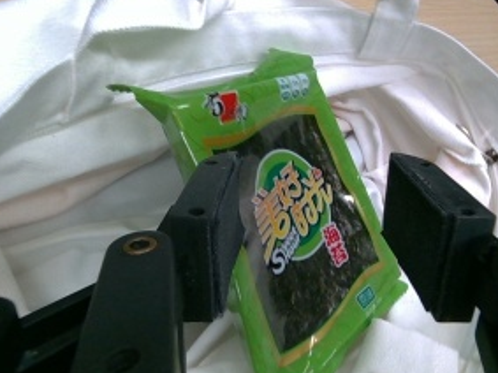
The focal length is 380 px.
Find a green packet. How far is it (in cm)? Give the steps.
Pixel: (315, 278)
Edges: (217, 85), (345, 353)
Size in the image = √((345 − 217)² + (353 − 85)²) = 297 px
Actual size ≈ 12.8 cm
Depth = focal length × actual size ÷ size in the image = 380 × 12.8 ÷ 297 = 16.4 cm
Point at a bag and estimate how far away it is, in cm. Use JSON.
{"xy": [48, 176], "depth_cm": 14.0}
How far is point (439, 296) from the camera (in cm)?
8.5
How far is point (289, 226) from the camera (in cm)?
17.1
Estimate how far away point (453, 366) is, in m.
0.174
